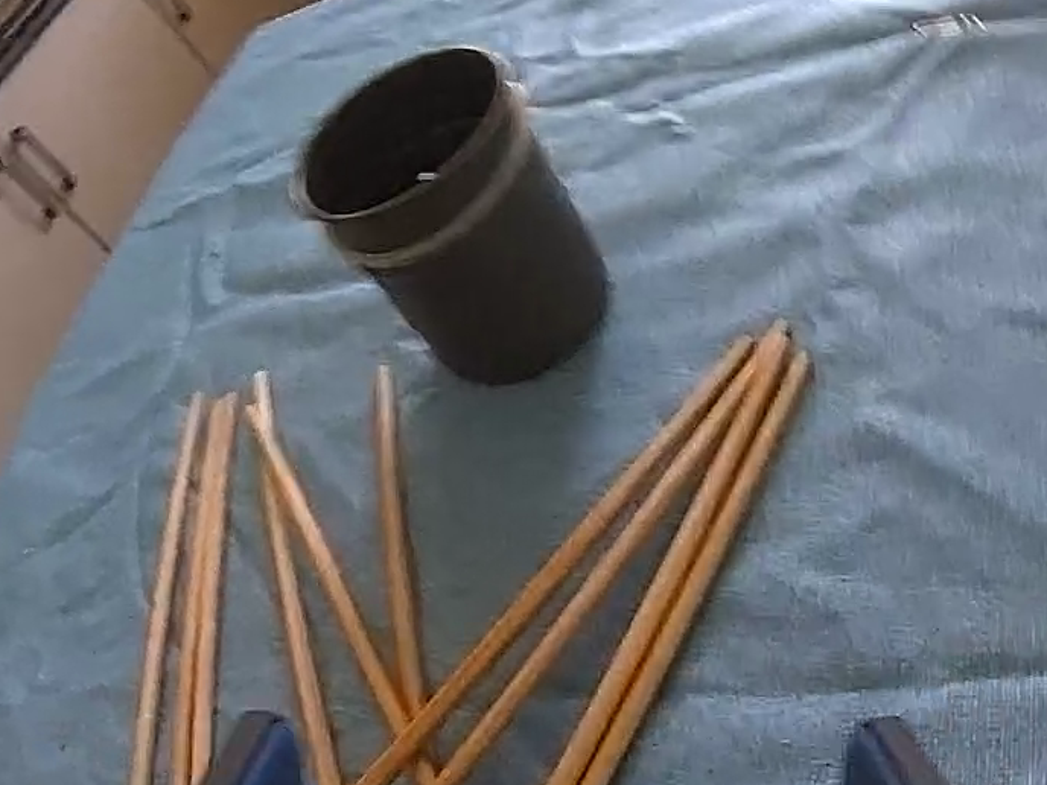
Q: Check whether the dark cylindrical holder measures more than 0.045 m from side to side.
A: yes
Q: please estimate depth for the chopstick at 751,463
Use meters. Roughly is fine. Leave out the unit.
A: 0.28
